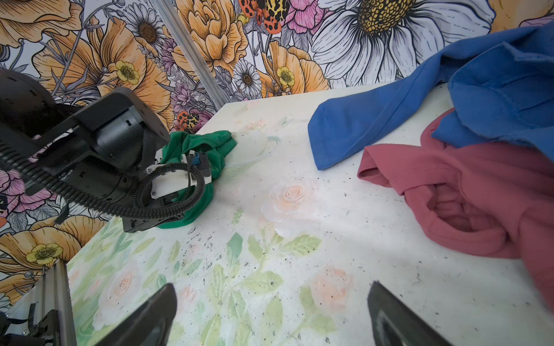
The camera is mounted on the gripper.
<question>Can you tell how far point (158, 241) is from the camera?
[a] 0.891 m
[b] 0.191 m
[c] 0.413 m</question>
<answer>[c]</answer>
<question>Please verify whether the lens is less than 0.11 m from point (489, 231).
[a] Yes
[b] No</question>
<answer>[b]</answer>
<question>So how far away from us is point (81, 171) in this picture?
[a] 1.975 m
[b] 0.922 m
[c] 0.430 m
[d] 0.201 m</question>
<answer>[d]</answer>
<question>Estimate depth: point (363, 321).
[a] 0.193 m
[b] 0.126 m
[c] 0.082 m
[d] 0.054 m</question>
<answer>[a]</answer>
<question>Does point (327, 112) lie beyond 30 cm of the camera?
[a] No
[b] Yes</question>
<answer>[b]</answer>
